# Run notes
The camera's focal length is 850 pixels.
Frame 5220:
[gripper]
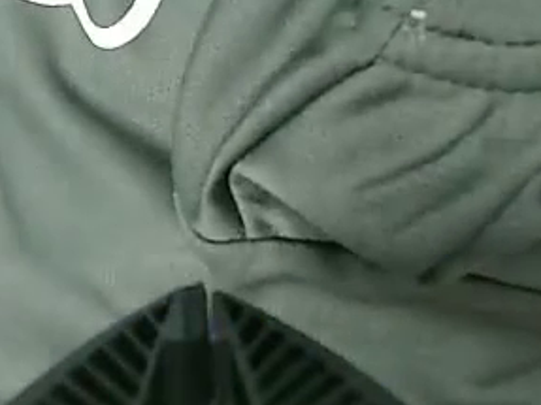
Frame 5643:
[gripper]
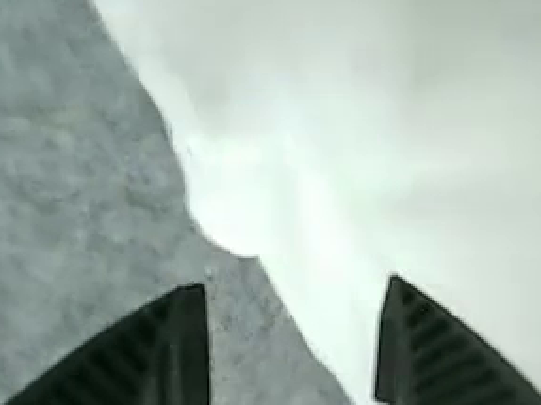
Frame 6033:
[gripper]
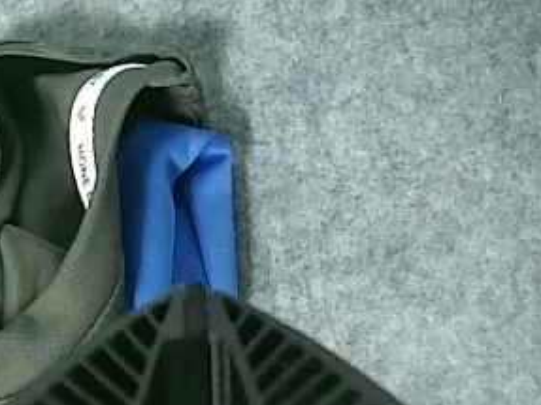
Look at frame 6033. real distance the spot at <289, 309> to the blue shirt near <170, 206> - 0.060 meters
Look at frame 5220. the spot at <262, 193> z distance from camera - 0.139 meters
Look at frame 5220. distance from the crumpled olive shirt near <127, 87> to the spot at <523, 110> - 0.079 meters
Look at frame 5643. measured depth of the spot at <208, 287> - 0.208 meters
